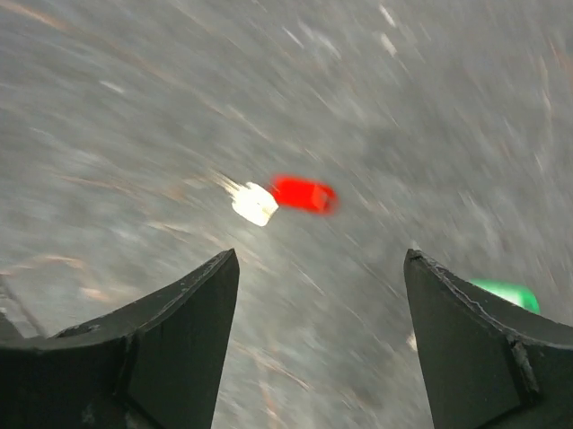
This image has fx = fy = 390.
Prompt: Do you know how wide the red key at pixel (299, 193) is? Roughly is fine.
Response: approximately 2 cm

